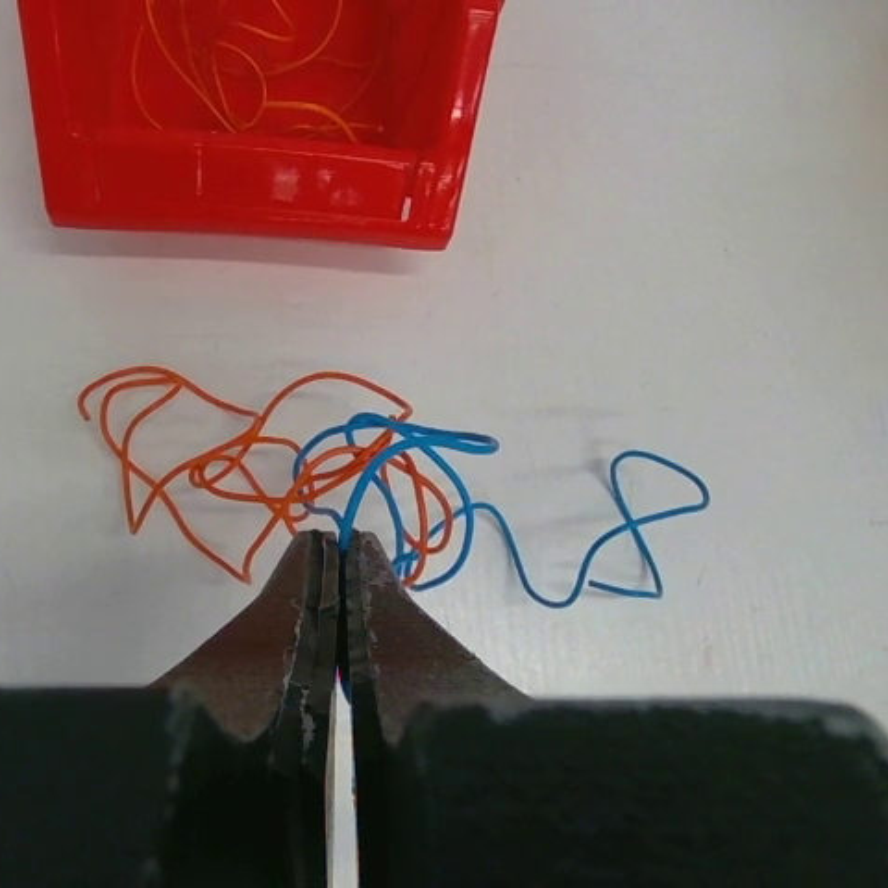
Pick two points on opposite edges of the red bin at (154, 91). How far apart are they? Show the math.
Real size ≈ 12.3 cm
Edges: (36, 124), (474, 124)
Size in pixels = 474 − 36 = 438 px
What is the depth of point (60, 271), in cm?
26.0
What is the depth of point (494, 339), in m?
0.277
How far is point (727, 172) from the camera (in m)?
0.307
